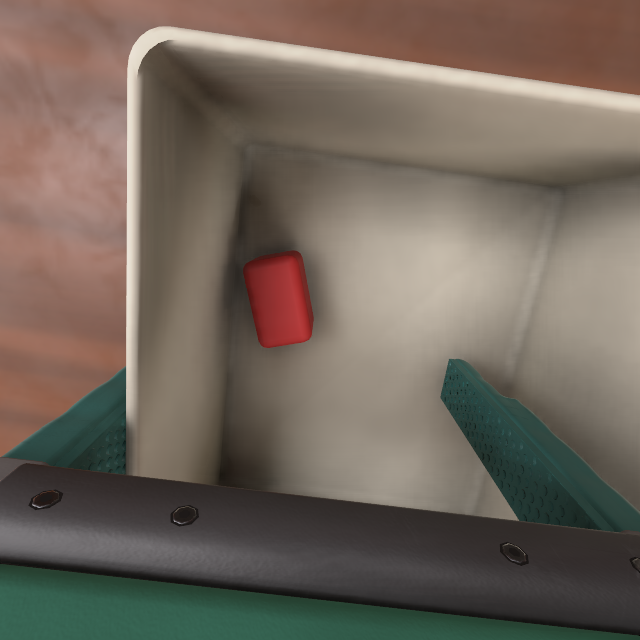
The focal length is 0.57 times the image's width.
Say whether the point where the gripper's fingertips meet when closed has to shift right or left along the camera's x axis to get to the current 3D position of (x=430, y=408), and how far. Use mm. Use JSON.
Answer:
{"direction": "right", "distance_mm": 65}

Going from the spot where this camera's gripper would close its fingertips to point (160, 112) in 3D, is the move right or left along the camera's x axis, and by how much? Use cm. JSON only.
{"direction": "left", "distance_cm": 4.7}

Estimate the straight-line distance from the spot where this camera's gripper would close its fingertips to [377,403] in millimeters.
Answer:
52

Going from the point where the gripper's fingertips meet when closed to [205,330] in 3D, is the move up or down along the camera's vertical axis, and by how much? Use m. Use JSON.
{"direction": "up", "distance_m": 0.019}

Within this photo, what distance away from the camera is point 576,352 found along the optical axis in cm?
17.5

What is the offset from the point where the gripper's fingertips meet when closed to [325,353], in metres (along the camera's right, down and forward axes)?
(-0.001, -0.004, 0.022)

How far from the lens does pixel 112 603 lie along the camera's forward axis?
0.049 m

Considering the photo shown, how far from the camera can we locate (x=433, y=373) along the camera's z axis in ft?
0.757

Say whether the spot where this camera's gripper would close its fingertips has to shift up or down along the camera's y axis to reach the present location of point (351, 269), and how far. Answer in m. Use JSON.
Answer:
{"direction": "up", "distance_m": 0.053}

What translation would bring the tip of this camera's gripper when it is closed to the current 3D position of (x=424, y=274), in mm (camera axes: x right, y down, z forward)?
(55, -50, 9)

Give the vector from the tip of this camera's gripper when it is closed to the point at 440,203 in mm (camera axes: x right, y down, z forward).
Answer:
(61, -88, -1)

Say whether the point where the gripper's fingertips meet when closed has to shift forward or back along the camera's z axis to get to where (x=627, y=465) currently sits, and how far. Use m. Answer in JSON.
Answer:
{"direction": "back", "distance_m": 0.066}

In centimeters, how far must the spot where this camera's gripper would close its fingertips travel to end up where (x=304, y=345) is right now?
2.6

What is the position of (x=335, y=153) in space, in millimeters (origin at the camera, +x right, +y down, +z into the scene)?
(8, -86, 194)

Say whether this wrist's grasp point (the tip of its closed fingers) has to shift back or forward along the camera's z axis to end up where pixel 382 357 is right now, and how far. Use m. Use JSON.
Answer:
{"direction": "forward", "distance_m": 0.022}

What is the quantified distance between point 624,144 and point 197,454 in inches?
8.19

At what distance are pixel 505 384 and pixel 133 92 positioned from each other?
9.12 inches

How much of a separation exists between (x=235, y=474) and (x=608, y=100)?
25.7cm

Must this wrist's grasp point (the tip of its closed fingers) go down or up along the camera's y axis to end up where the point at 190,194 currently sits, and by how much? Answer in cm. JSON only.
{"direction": "up", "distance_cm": 6.8}

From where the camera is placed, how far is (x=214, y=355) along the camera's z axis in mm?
194
